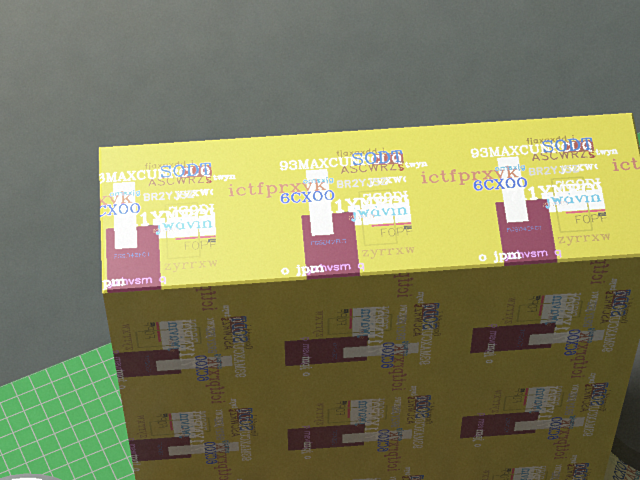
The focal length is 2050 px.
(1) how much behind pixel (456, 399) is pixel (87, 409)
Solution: 9 in
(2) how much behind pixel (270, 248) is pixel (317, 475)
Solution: 4 in
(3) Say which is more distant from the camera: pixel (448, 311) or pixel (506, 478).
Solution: pixel (506, 478)
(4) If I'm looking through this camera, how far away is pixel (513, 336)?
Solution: 27 in
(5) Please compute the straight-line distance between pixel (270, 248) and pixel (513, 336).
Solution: 4 in
